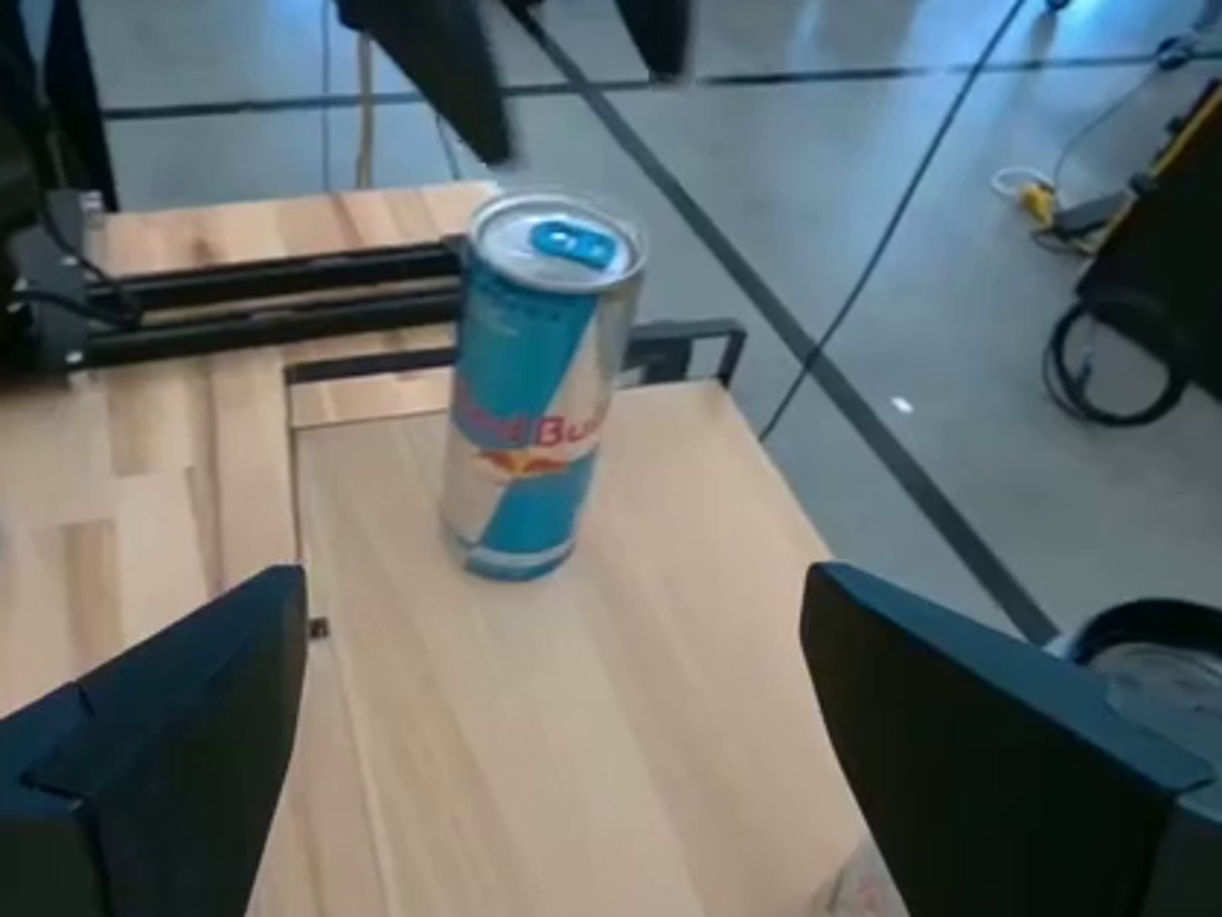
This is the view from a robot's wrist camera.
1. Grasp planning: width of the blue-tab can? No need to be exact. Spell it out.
five centimetres
